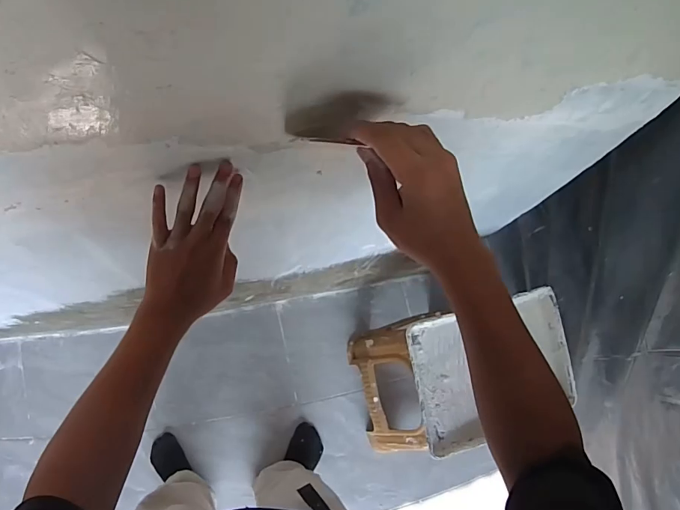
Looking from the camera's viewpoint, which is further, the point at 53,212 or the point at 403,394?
the point at 403,394

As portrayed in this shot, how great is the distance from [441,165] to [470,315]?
0.392 ft

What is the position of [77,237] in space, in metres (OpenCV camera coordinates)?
(-0.317, -0.017, 0.494)

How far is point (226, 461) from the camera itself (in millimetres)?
1150

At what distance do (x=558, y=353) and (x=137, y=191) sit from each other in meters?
0.91

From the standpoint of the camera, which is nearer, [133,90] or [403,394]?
[133,90]

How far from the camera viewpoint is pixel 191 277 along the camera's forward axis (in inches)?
16.84

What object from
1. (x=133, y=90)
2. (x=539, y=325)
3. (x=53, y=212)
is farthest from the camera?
(x=539, y=325)

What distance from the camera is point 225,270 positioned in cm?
47.1

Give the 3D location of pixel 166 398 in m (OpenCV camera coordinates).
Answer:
(-0.479, 0.421, 1.205)

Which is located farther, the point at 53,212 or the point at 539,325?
the point at 539,325

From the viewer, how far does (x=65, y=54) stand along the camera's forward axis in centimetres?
21.9

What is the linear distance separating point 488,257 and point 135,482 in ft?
3.95

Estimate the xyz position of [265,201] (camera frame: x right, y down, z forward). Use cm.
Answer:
(-8.9, -6.4, 53.9)

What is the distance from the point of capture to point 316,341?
53.69 inches

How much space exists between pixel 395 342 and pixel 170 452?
0.69 metres

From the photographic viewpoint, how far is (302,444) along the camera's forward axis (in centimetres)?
124.3

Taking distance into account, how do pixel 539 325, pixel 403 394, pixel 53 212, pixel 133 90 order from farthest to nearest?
pixel 403 394 → pixel 539 325 → pixel 53 212 → pixel 133 90

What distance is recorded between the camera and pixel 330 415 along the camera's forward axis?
1287 millimetres

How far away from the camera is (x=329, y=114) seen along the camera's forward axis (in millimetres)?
377

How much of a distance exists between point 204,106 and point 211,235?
143 mm

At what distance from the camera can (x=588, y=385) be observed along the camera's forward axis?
3.363 feet

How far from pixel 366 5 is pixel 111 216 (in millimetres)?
356
